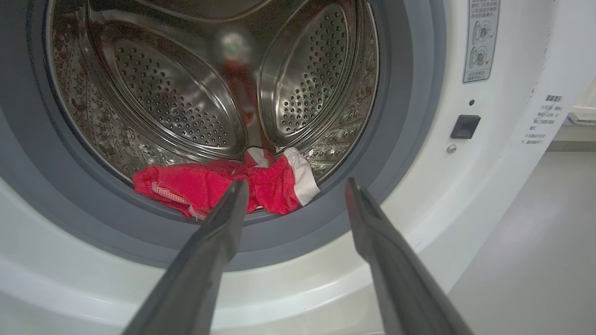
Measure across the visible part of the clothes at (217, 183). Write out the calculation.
True size ≈ 19.6 cm
Edges: (134, 188), (314, 179)
Size in the image = √((314 − 134)² + (188 − 179)²) = 180 px
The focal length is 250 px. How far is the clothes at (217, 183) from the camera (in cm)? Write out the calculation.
Depth = focal length × true size / size in the image = 250 × 19.6 / 180 = 27.2 cm
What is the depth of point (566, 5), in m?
0.16
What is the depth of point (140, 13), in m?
0.41
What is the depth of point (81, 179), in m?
0.21
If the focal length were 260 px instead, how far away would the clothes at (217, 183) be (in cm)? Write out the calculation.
Depth = focal length × true size / size in the image = 260 × 19.6 / 180 = 28.3 cm
